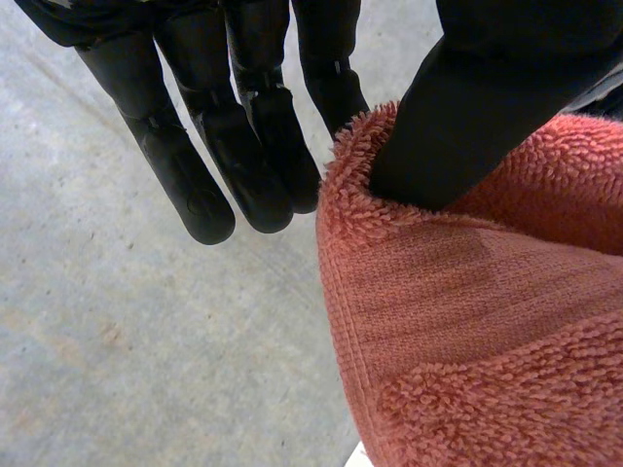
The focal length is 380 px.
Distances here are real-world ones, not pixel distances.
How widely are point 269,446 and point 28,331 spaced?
393 mm

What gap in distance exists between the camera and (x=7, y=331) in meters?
0.543

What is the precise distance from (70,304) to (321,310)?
0.394 meters

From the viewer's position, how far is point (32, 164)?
612mm

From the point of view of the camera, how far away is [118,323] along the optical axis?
0.581 metres

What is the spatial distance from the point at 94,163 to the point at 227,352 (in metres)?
0.385

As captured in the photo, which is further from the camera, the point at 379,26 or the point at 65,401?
the point at 379,26

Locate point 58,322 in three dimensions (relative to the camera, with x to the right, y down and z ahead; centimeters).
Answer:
(-37.6, 12.7, 56.1)

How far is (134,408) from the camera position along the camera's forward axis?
1.822ft

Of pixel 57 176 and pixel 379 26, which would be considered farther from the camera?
pixel 379 26

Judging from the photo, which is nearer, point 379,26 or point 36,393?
point 36,393

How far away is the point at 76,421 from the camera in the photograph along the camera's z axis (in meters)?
0.533

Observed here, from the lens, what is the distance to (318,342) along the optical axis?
65.0 cm

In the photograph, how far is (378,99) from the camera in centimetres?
82.6

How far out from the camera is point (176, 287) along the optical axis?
61.6 cm

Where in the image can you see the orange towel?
[467, 322]

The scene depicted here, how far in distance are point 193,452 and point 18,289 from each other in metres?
0.353

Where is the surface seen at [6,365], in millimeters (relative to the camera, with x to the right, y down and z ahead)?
(-429, 180, 531)
